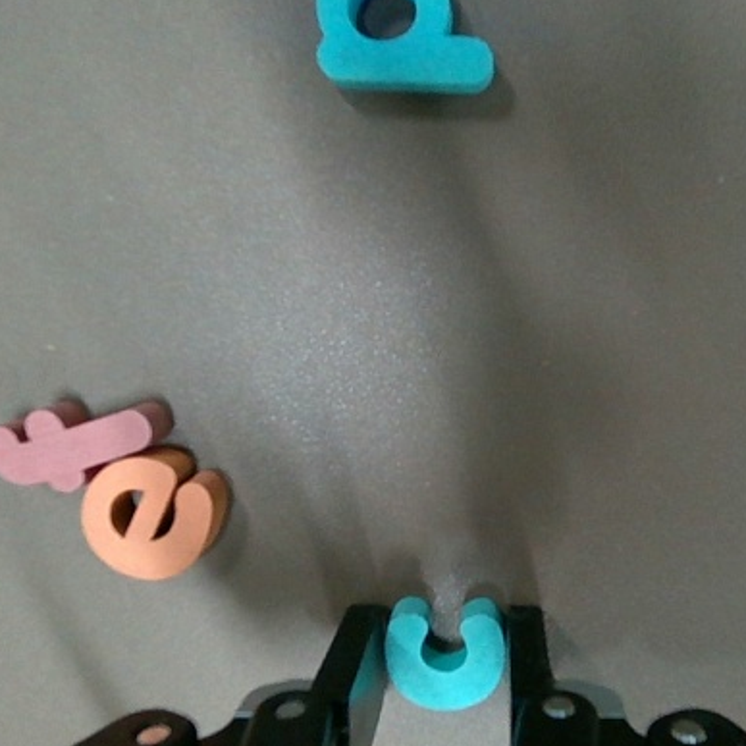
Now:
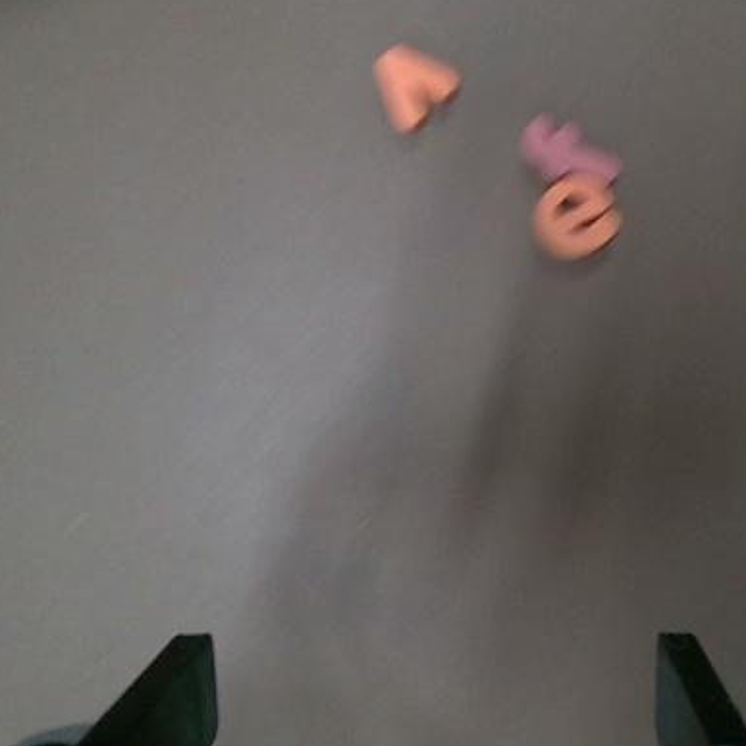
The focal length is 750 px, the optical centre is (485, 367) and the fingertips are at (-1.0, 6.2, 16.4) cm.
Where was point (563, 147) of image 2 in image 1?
[55, 445]
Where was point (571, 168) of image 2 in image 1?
[87, 466]
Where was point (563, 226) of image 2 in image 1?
[141, 535]
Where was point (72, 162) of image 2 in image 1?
out of view
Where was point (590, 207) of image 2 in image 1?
[152, 497]
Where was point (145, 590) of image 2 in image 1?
out of view
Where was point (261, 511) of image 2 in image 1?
out of view
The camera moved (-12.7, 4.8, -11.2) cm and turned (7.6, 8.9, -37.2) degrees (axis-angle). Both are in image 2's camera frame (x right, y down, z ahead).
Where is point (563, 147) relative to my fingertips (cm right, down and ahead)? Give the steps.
In image 1: (55, 445)
Lens distortion: small
Corrected for the turn = (55, 445) rotated by (-7.6, -8.9, 37.2) degrees = (-93, 206)
Parallax in x = -93 - 563 = -656 px
Pixels from centre = -93 - 485 = -578 px
Depth = (focal length * move right - pixels from centre * move ahead) / parallax = (750 * (-12.7) - (-578) * (-11.2)) / (-656) = (-9525 - 6473.6) / (-656) = -15998.6 / (-656) = 24.4 cm
Right of the camera = (x - centre x) * depth / focal length = (563 - 485) * 24.4 / 750 = 2.5 cm
Down from the camera = (y - centre y) * depth / focal length = (147 - 367) * 24.4 / 750 = -7.2 cm
Offset = (right, down, depth) - fingertips = (2.5, -7.2, 24.4) - (-1.0, 6.2, 16.4) = (3.5, -13.4, 8.0) cm
Between the fingers? no
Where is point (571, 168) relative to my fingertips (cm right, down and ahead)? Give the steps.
In image 1: (87, 466)
Lens distortion: small
Corrected for the turn = (87, 466) rotated by (-7.6, -8.9, 37.2) degrees = (-80, 246)
Parallax in x = -80 - 571 = -651 px
Pixels from centre = -80 - 485 = -565 px
Depth = (focal length * move right - pixels from centre * move ahead) / parallax = (750 * (-12.7) - (-565) * (-11.2)) / (-651) = (-9525 - 6328) / (-651) = -15853 / (-651) = 24.4 cm
Right of the camera = (x - centre x) * depth / focal length = (571 - 485) * 24.4 / 750 = 2.8 cm
Down from the camera = (y - centre y) * depth / focal length = (168 - 367) * 24.4 / 750 = -6.5 cm
Offset = (right, down, depth) - fingertips = (2.8, -6.5, 24.4) - (-1.0, 6.2, 16.4) = (3.8, -12.7, 8.0) cm
Between the fingers? no
